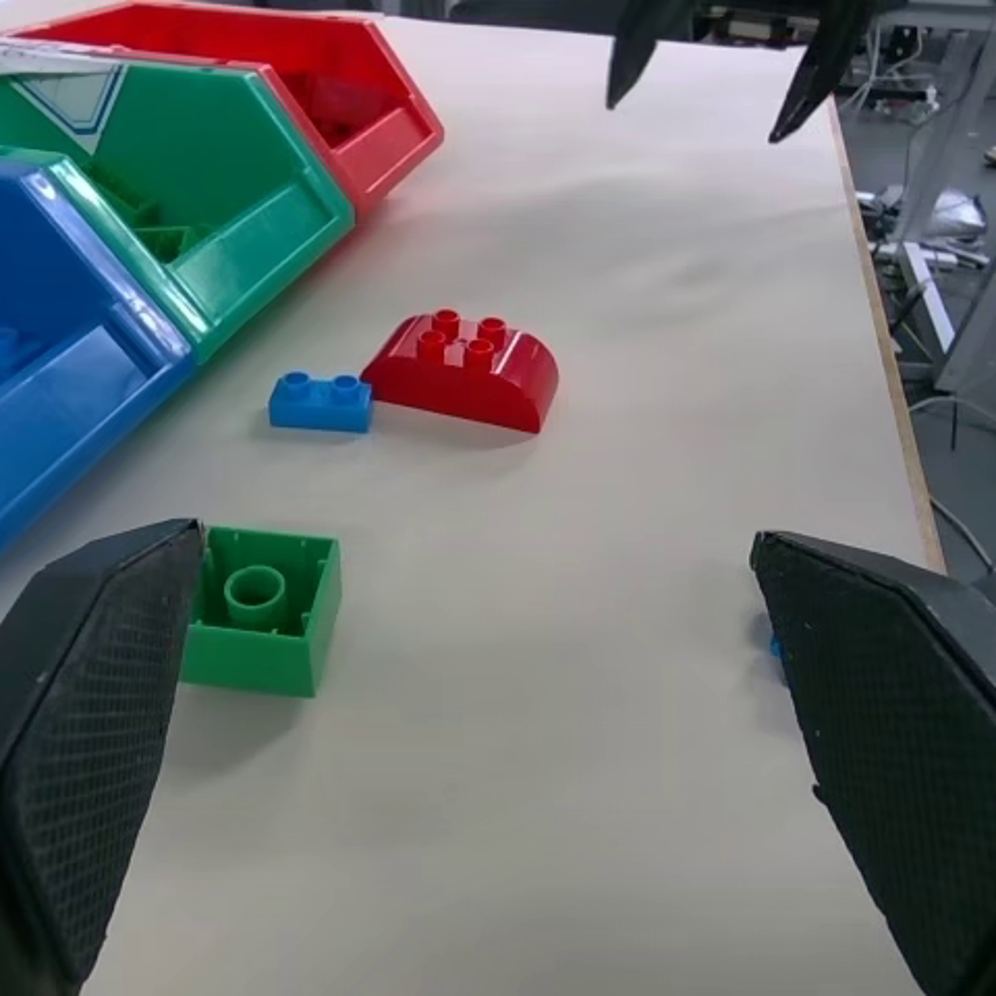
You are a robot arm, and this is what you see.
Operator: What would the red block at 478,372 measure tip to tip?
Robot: approx. 5.7 centimetres
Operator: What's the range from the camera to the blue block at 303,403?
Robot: approx. 25.4 centimetres
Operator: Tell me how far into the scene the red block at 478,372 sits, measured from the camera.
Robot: approx. 25.2 centimetres
